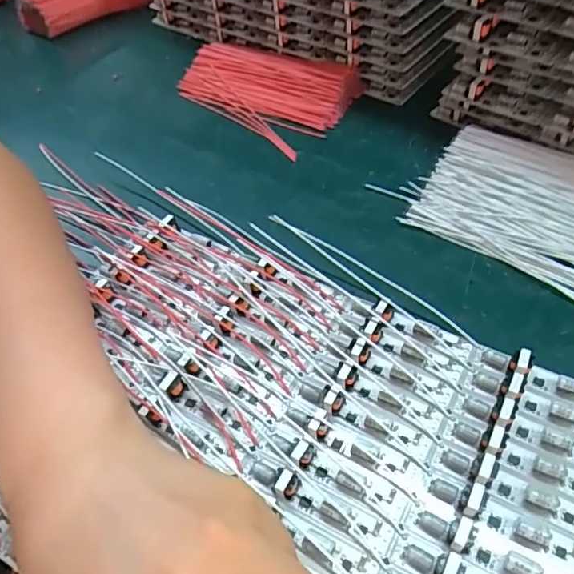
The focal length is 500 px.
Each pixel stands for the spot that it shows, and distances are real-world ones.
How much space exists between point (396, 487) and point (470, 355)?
0.082 metres

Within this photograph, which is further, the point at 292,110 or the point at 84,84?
the point at 84,84

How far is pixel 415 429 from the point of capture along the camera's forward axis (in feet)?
0.765

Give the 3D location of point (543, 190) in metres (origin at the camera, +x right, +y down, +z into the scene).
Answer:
(0.168, -0.063, 0.314)

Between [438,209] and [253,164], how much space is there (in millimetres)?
140

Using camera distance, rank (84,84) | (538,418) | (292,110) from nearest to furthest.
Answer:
1. (538,418)
2. (292,110)
3. (84,84)

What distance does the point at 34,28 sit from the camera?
1.734 ft

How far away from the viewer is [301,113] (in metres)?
0.405

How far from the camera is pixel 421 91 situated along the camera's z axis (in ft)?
1.392

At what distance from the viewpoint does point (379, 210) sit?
1.086 ft

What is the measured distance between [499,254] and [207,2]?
0.364 m

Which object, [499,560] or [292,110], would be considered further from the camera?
[292,110]

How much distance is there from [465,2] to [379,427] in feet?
0.942

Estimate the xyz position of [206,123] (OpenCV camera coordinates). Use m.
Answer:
(-0.064, -0.132, 0.414)

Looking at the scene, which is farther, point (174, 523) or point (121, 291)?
point (121, 291)

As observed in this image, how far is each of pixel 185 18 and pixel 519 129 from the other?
0.347m

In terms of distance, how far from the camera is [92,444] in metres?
0.177

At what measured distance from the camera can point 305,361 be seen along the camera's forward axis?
0.862ft

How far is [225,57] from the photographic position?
17.73 inches

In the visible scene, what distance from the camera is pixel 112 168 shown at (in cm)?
36.8

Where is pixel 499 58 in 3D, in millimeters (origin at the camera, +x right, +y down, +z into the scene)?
(148, -158, 339)

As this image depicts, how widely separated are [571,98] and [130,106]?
34.8cm

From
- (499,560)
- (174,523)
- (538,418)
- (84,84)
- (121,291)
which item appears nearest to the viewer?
(174,523)
